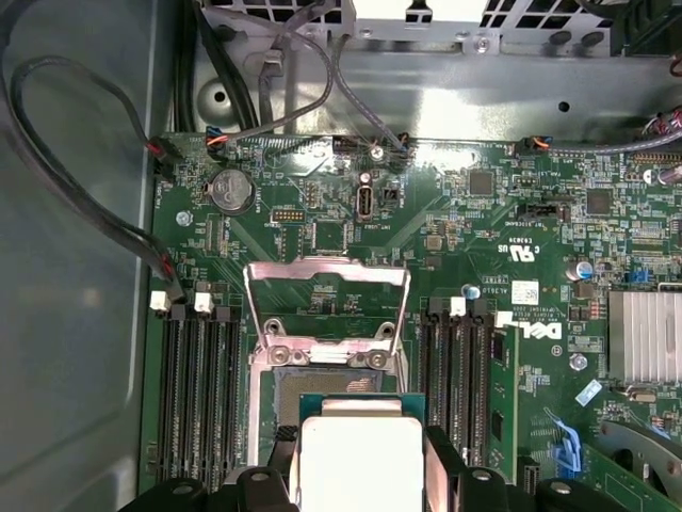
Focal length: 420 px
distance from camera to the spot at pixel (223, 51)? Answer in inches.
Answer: Roughly 9.0 in.
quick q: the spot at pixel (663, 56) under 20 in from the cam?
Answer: Yes.
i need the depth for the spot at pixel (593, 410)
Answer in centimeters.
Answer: Roughly 20.2 cm.
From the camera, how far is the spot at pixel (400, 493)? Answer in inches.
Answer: Roughly 5.6 in.
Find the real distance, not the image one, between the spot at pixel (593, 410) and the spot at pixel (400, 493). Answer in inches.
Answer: Roughly 4.7 in.
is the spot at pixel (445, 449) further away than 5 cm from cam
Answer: Yes.
